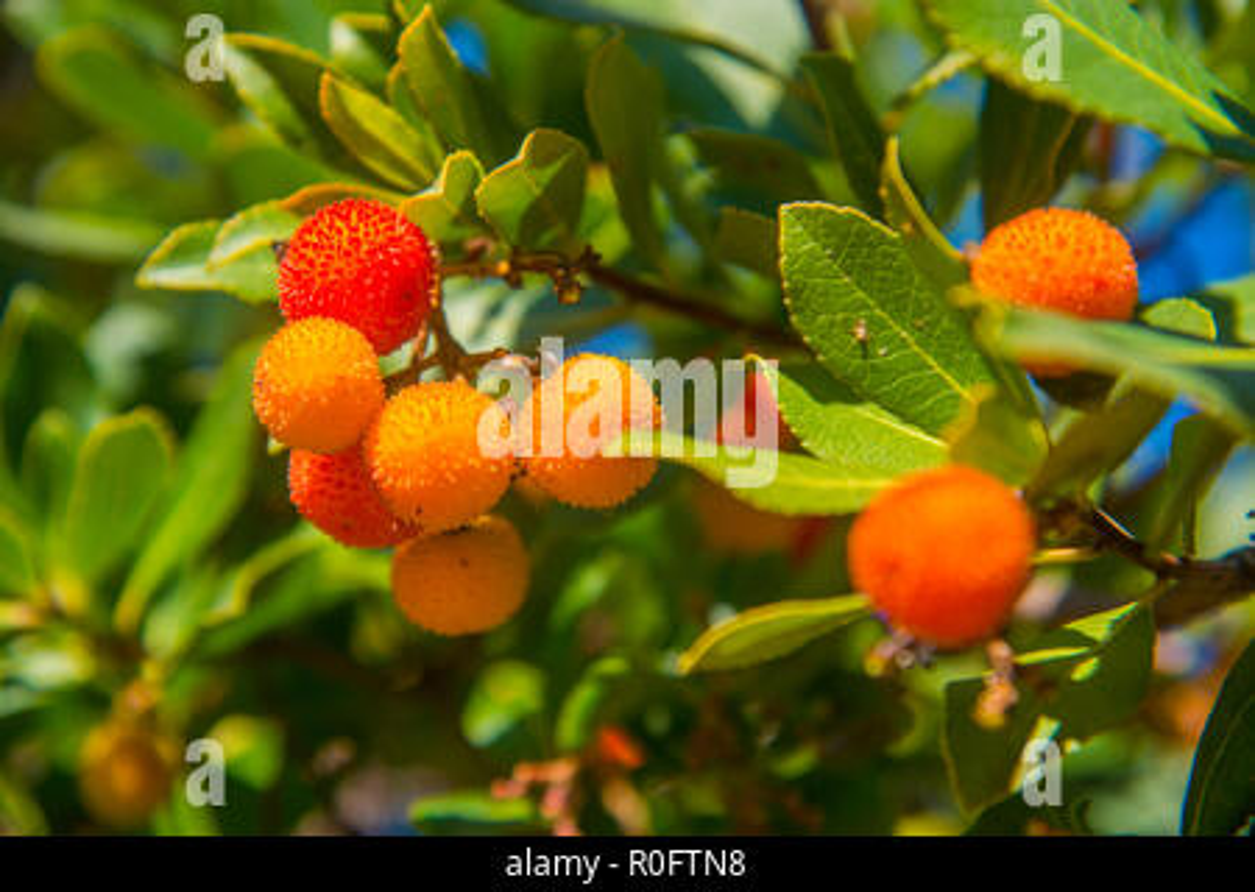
Test: the yellow-orange fruit @ x=944, y=553 width greater than 3 cm? (yes/no)
=> no
Do you know how wide the red fruit @ x=361, y=271 is? Tell me briefly.
=> The red fruit @ x=361, y=271 measures 1.9 cm across.
Check whether the cluster of fruit @ x=422, y=425 measures more than 2.7 cm from side to side. (yes/no)
=> yes
From the camera, how far is the green leaf @ x=199, y=489? Tell me briefly.
=> The depth of the green leaf @ x=199, y=489 is 33.5 cm.
